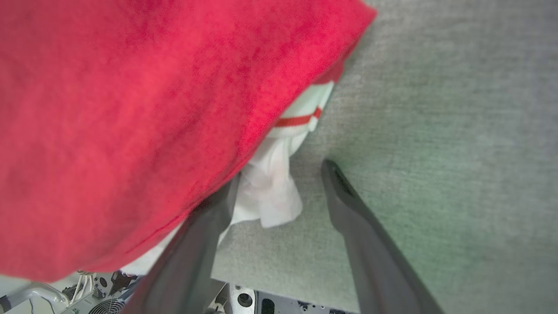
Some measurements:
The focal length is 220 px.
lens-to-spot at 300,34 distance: 78 mm
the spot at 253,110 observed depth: 85 mm
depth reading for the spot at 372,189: 106 mm
